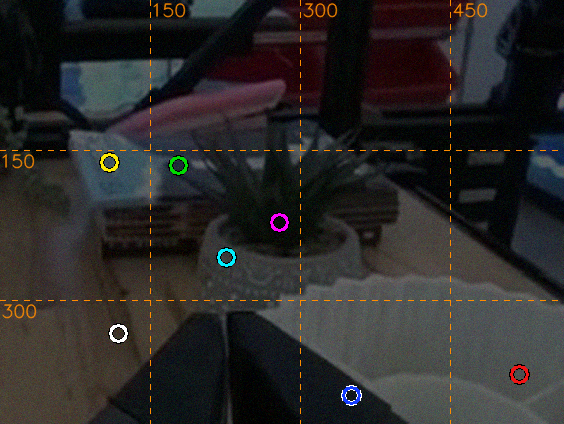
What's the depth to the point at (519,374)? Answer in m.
0.28
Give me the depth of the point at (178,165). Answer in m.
0.68
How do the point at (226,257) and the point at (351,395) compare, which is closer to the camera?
point at (351,395)
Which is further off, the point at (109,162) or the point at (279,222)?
point at (109,162)
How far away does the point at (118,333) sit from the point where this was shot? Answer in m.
0.49
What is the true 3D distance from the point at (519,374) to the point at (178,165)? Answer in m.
0.46
